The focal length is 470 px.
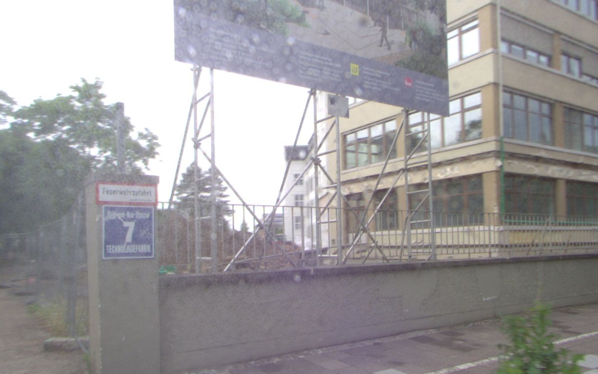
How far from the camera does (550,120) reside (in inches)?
1091

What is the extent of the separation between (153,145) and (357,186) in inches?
540

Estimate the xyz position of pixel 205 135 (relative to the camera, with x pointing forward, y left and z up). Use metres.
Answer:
(5.75, 1.13, 0.60)

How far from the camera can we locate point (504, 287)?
7948 mm

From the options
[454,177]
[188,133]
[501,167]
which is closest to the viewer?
[188,133]

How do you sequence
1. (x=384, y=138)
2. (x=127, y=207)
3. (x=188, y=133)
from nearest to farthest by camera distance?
(x=127, y=207)
(x=188, y=133)
(x=384, y=138)

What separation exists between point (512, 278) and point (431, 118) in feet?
9.74

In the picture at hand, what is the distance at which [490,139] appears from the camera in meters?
23.9

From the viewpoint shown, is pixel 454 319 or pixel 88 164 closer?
pixel 454 319

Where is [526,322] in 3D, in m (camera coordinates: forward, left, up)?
(7.55, -3.65, -2.10)

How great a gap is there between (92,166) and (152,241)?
1037 inches

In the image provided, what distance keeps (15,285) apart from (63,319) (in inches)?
467

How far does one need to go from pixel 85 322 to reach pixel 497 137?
21072 mm

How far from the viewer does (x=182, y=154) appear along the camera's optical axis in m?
6.78

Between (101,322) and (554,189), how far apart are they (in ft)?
85.6

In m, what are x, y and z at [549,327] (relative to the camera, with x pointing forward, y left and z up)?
(7.13, -3.79, -2.05)

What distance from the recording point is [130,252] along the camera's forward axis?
14.6 ft

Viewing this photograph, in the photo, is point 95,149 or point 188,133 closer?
point 188,133

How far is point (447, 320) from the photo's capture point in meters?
7.10

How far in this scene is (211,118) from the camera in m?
5.79

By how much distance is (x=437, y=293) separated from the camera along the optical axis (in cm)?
702

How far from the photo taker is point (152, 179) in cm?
465
